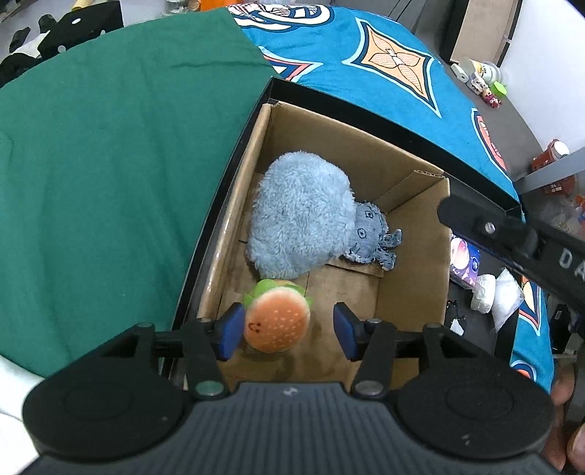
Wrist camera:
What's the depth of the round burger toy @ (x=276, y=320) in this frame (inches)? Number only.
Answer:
7.1
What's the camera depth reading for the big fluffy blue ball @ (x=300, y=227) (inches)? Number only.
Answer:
6.9
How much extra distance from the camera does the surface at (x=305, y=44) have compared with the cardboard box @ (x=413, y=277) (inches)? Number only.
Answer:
5.2
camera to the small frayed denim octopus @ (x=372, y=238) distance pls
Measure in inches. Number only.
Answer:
9.5
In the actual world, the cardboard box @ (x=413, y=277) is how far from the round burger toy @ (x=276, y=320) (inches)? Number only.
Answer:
4.6
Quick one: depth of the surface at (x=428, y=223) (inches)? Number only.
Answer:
8.1
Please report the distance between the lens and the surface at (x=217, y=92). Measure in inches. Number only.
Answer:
11.2
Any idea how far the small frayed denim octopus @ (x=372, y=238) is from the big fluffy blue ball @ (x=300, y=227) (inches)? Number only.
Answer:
3.8
